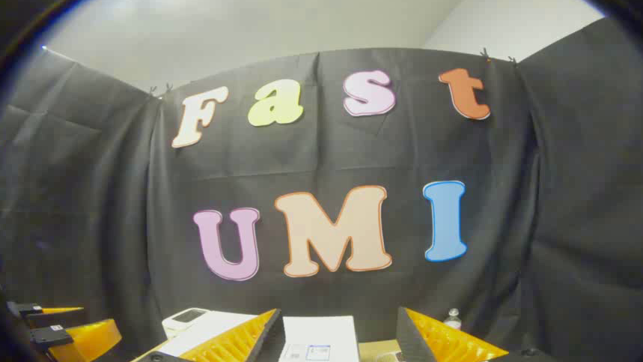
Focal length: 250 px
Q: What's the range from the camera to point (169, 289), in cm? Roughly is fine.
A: Close to 74 cm.
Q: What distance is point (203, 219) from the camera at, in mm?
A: Roughly 785 mm.
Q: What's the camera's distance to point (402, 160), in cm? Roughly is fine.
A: 74 cm, roughly.
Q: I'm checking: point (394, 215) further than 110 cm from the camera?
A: No
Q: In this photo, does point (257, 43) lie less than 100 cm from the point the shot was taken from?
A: No
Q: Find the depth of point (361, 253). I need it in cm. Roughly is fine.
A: Close to 71 cm.
